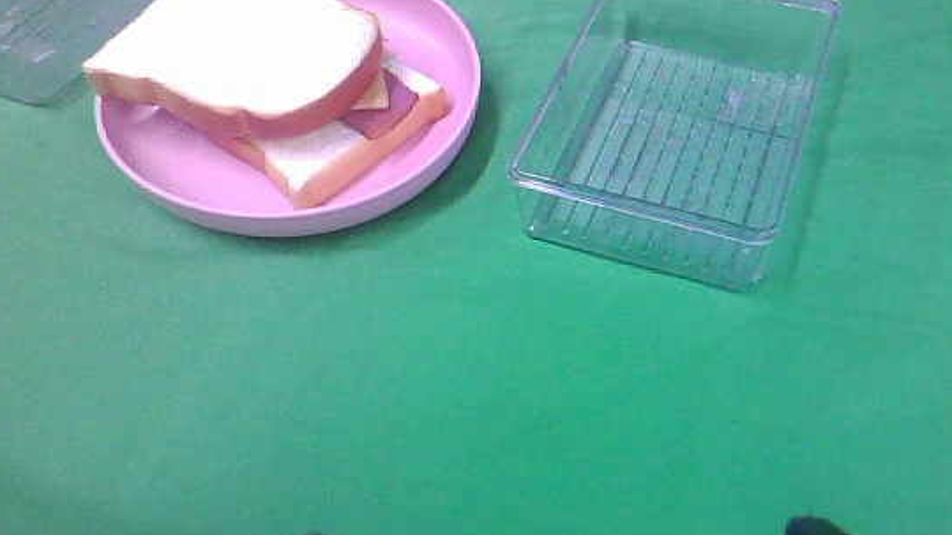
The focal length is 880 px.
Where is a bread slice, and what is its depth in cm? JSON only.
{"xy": [248, 52], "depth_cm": 46.8}
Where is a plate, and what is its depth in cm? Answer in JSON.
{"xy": [188, 175], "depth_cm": 47.1}
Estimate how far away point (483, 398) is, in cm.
40.4
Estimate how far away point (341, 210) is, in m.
0.433
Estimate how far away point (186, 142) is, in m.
0.485
